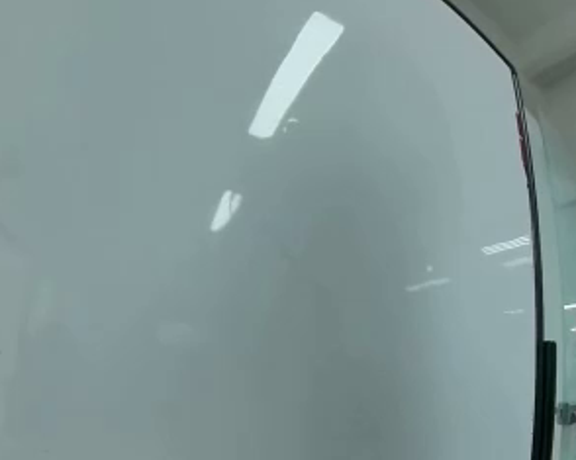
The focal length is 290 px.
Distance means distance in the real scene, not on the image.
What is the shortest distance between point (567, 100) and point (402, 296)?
266.2 centimetres

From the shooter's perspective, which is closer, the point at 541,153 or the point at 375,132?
the point at 375,132

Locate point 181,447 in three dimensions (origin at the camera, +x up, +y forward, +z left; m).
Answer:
(-0.101, 0.127, 0.062)

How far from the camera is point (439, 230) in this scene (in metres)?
0.247

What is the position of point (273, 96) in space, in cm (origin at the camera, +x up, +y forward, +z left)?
(9.7, 23.0, 1.4)

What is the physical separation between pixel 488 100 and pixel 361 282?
15.52 inches

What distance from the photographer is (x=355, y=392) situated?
16.5 cm

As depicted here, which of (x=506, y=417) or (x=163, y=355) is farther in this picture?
(x=506, y=417)

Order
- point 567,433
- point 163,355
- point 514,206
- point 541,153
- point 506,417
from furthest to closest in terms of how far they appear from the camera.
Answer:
point 541,153, point 567,433, point 514,206, point 506,417, point 163,355

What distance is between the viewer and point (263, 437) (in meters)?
0.139

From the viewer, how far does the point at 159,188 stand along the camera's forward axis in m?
0.178

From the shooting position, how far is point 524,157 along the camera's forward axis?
0.387m

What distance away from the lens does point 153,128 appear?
190 mm

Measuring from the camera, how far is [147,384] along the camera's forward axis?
5.37 inches

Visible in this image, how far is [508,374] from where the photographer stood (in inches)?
8.65

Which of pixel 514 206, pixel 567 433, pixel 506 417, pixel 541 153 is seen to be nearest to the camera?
pixel 506 417

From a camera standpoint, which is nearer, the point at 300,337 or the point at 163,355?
the point at 163,355

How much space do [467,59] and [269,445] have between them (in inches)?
21.78

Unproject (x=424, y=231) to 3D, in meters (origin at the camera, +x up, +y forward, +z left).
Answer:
(0.003, 0.238, -0.113)

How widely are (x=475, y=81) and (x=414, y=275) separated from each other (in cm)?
36.3

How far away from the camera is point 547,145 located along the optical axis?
1.052 metres

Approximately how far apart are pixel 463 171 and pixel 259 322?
26.9 cm

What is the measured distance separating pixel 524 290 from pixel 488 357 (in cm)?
12.4
